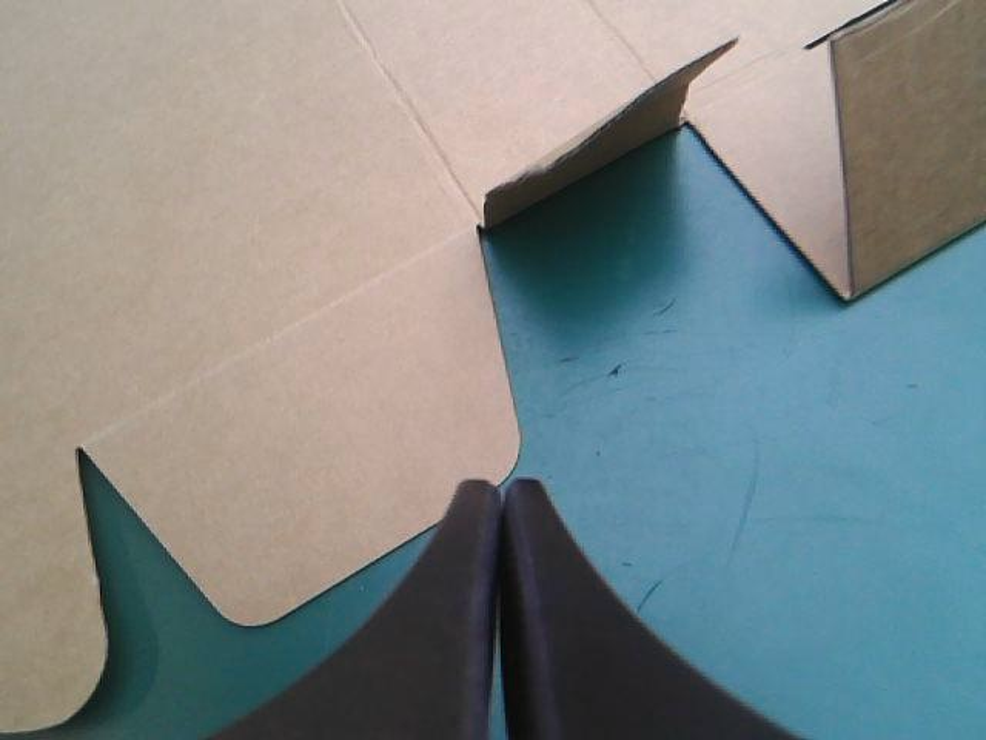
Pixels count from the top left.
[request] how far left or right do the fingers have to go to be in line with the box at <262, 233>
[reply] 10.2 cm left, approximately.
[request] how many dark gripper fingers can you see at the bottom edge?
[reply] there are two.
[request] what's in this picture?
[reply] a partly unfolded piece of brown cardboard with flaps lies on a scuffed teal surface, with a dark gripper at the bottom.
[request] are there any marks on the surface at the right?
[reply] yes, a few dark scuffs and scratches
